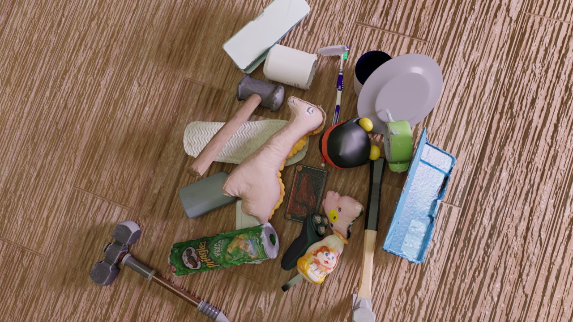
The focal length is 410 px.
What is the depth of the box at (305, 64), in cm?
86.8
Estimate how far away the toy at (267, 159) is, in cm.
84.1
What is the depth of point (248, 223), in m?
0.862
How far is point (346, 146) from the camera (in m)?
0.781
